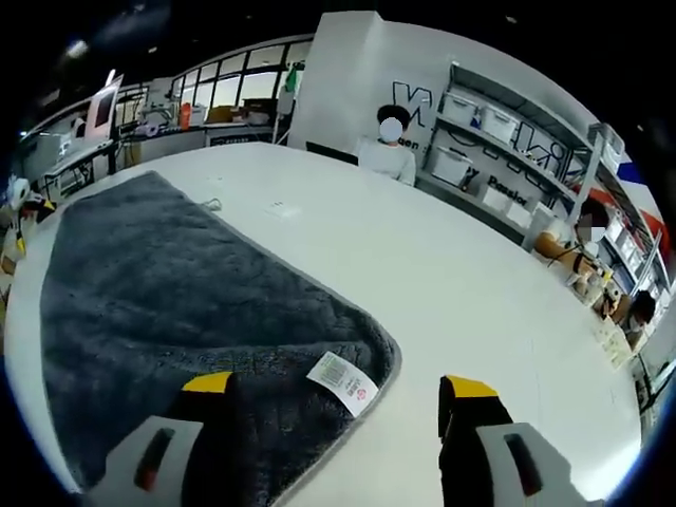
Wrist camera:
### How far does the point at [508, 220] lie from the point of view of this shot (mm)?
1376

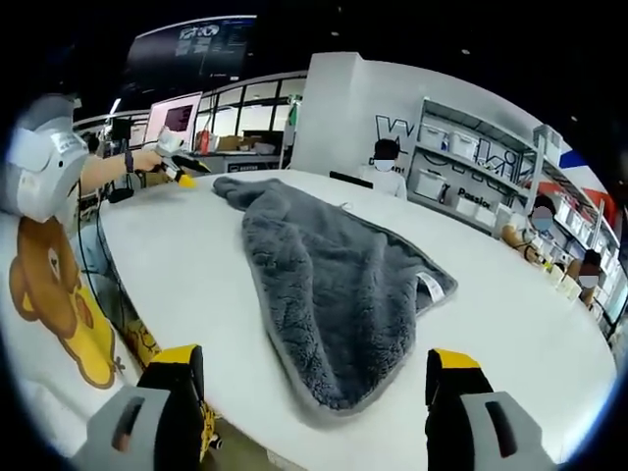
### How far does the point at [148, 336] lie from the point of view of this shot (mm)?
138

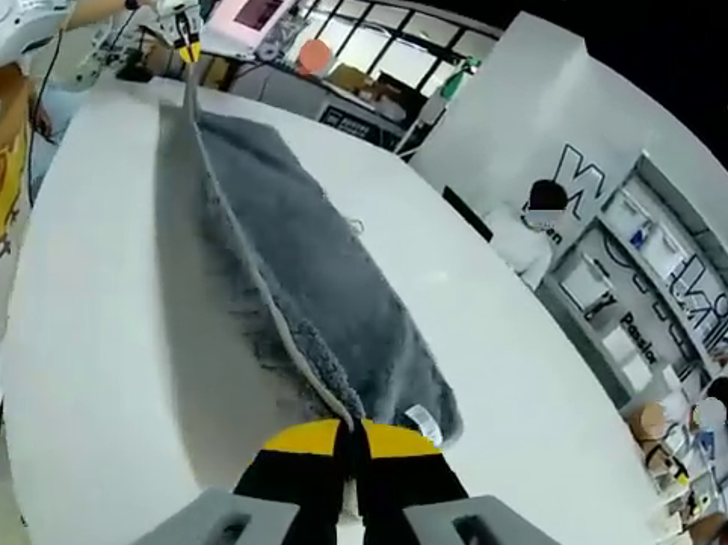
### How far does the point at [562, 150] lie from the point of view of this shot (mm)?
2095

